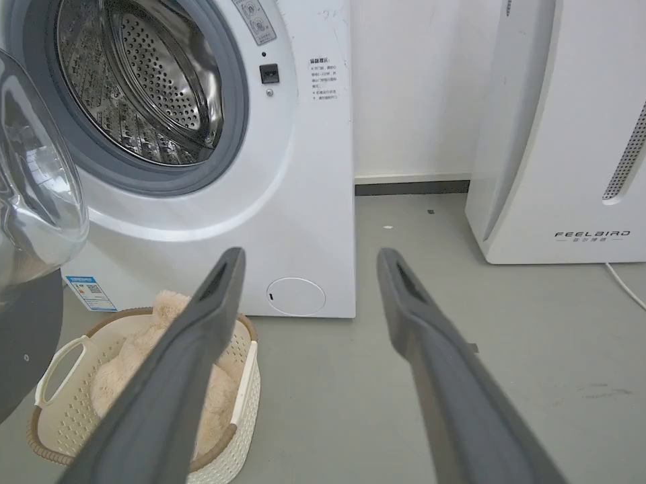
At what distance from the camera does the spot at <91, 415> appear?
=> 48.5 centimeters.
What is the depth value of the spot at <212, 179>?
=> 49.6 centimeters.
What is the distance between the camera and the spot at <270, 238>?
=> 54.0 centimeters.
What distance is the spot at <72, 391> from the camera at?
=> 46.9 centimeters.
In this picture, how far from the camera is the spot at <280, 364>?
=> 61.9 centimeters.
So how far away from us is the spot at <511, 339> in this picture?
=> 62.7 centimeters.
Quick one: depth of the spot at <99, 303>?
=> 69.8 centimeters.
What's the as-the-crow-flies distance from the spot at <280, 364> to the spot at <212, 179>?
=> 36.1 centimeters.
